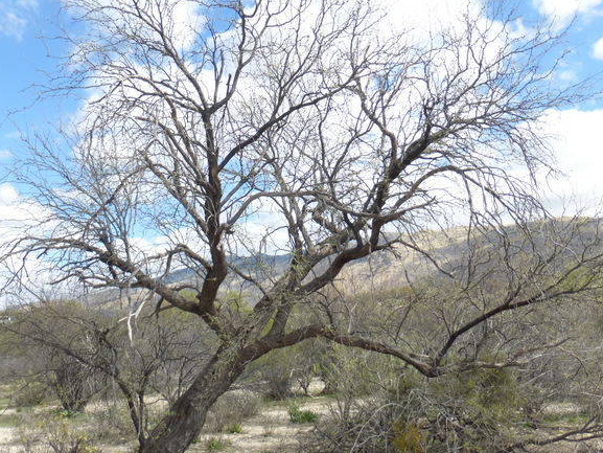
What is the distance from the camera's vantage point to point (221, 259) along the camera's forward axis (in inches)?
303

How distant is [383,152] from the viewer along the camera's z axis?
8087 mm

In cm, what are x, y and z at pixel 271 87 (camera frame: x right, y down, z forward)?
(-47, -211, 871)

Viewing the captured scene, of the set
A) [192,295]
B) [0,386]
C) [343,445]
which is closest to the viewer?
[343,445]

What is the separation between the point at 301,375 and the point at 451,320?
9.35 m

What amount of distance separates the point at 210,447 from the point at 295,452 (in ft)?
7.62

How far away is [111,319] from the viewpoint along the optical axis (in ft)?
28.4

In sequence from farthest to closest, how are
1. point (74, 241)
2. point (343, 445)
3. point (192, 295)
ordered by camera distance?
point (192, 295)
point (343, 445)
point (74, 241)

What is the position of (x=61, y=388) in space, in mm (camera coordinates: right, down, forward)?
(-5692, 3838, 13294)

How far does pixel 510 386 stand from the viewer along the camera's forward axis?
315 inches

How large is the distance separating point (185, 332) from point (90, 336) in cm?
247

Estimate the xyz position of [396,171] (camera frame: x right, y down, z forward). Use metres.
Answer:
(1.25, -0.74, 7.79)

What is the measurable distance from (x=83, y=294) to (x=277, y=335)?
2712mm

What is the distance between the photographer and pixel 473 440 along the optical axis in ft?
25.3

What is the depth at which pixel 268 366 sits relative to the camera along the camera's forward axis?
16114mm

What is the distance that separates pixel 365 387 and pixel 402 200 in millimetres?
2951

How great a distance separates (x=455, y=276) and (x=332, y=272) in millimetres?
1621

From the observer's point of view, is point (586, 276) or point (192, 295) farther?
point (192, 295)

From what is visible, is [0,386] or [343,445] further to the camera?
[0,386]

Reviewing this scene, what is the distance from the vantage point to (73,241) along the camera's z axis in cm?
704

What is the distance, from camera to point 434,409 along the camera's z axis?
7825 millimetres

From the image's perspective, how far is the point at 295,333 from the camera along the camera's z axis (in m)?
8.01
